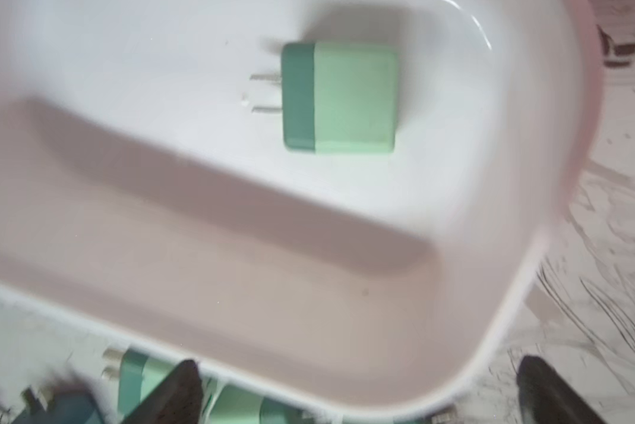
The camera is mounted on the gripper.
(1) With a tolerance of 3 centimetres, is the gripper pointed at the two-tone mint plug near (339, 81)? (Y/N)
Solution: N.
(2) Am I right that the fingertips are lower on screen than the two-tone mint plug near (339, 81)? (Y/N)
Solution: Y.
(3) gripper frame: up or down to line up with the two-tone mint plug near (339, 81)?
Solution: Up.
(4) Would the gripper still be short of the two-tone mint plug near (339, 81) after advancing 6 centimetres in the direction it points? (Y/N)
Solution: Y.
